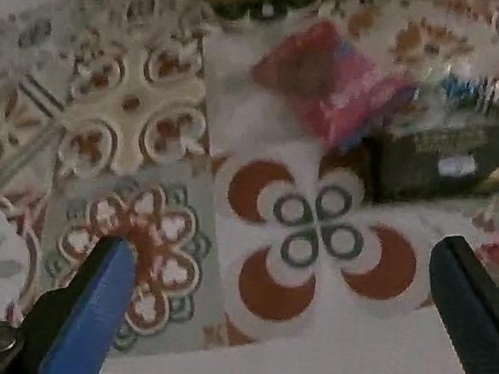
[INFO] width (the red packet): 48 millimetres.
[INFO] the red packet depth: 240 millimetres.
